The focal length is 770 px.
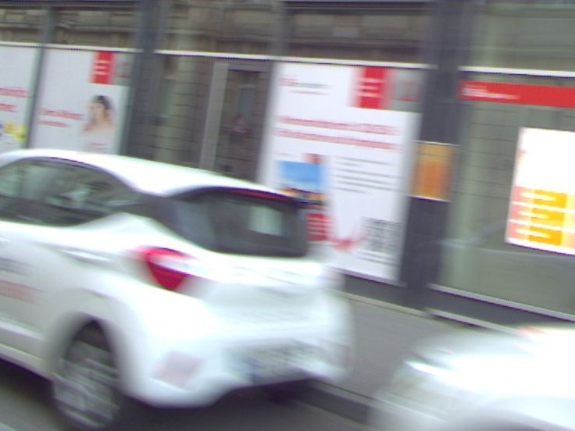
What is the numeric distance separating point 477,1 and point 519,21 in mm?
729

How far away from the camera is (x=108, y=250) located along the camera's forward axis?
4549mm

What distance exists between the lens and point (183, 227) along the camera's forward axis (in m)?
4.50

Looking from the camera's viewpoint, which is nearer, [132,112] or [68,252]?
[68,252]

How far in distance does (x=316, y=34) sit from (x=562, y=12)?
194 inches

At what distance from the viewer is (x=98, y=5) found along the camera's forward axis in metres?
12.5

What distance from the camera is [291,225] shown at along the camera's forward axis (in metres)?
5.24

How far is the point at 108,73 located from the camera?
12511 millimetres

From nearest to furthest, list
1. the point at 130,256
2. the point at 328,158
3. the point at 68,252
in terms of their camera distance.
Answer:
the point at 130,256
the point at 68,252
the point at 328,158

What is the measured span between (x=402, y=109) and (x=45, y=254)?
4960 millimetres

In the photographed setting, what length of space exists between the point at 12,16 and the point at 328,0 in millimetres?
9217

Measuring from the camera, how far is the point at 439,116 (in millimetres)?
8475

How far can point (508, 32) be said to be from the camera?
8.66m

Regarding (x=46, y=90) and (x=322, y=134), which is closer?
(x=322, y=134)

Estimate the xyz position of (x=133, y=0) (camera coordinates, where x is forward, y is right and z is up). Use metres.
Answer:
(11.98, -2.16, 3.05)

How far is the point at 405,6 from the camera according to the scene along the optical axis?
866 centimetres

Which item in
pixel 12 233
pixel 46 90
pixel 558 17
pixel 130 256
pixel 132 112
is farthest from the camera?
pixel 46 90

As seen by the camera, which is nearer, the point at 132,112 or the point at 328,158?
the point at 328,158

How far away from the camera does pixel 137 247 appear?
446 cm

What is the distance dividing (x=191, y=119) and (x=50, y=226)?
6235 mm

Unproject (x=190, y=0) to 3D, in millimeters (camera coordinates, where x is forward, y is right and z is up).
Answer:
(11882, -1370, 3065)

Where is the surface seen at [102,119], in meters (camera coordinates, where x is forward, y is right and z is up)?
(12.50, -2.67, 1.41)

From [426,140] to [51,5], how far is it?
753 cm
